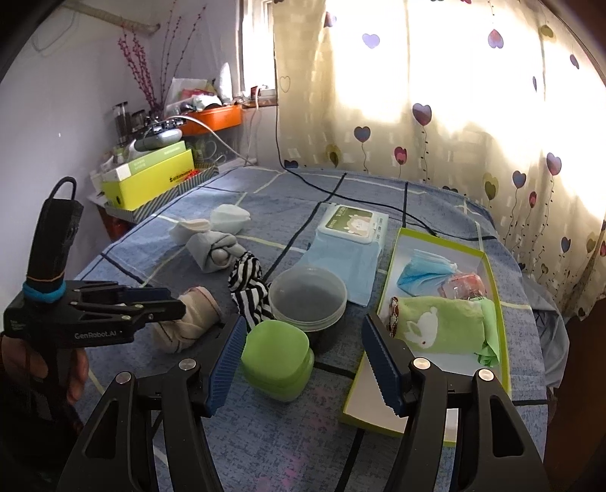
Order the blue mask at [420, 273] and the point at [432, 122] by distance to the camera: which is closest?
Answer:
The blue mask at [420, 273].
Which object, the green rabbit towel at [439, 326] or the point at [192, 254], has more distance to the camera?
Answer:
The point at [192, 254].
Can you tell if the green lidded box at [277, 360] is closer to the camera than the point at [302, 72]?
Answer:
Yes.
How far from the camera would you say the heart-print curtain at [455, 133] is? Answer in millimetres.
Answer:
426 millimetres.
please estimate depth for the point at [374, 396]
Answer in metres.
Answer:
0.173 metres.
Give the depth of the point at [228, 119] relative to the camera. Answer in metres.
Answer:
0.668 metres.
